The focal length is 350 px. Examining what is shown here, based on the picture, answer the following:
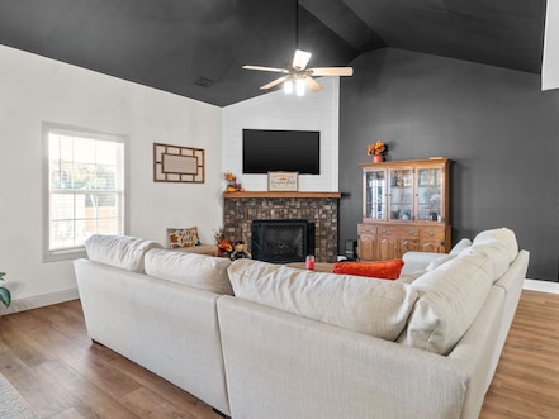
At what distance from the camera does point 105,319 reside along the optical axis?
2632 mm

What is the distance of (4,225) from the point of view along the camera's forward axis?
3773 millimetres

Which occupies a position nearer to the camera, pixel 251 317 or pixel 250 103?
pixel 251 317

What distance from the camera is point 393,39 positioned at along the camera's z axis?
5.06 metres

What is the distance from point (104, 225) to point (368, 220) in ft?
12.1

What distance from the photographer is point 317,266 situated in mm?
3520

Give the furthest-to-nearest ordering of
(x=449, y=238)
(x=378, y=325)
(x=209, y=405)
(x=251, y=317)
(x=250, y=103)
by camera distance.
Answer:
(x=250, y=103), (x=449, y=238), (x=209, y=405), (x=251, y=317), (x=378, y=325)

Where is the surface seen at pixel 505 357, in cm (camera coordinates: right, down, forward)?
(170, 111, 264)

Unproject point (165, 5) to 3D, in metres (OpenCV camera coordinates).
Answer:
(-1.20, -2.17, 3.72)

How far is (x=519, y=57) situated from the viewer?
157 inches

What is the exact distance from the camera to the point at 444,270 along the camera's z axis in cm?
154

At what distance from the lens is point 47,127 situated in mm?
4023

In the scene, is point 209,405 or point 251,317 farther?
point 209,405

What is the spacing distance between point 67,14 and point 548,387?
5.00 metres

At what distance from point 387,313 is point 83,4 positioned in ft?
12.8

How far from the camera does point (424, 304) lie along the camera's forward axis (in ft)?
4.03

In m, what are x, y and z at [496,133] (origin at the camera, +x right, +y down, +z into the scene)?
(2.95, -1.04, 4.65)

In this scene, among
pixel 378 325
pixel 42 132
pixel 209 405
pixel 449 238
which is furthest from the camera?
pixel 449 238

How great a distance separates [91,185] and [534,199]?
5.67 m

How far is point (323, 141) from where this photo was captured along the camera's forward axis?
617 cm

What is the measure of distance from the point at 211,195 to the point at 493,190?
14.0 ft

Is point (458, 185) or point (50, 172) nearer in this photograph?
point (50, 172)

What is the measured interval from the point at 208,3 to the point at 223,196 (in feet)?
10.0
